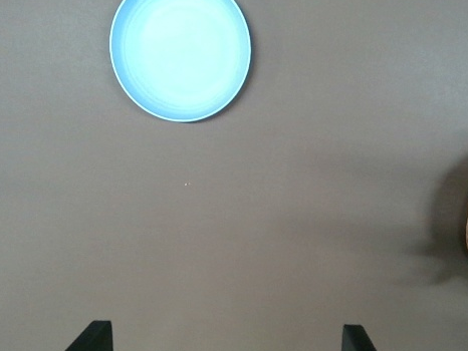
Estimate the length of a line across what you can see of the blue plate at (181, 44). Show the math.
Actual span: about 19.5 cm
Edge pixels: (110, 47), (250, 47)
Apparent span = 250 - 110 = 140 px
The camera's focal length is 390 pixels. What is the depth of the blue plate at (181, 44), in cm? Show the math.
Depth = focal length * actual span / apparent span = 390 * 19.5 / 140 = 54.3 cm
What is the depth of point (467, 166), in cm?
60.1
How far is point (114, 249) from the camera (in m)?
0.64
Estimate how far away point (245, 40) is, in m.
0.54
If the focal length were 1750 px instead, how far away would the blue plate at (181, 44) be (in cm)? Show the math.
Depth = focal length * actual span / apparent span = 1750 * 19.5 / 140 = 243.8 cm
